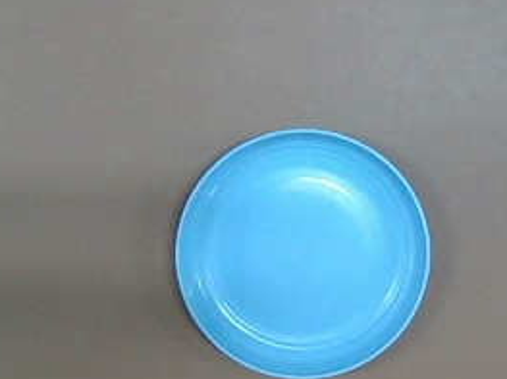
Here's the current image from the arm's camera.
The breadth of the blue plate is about 196 mm.
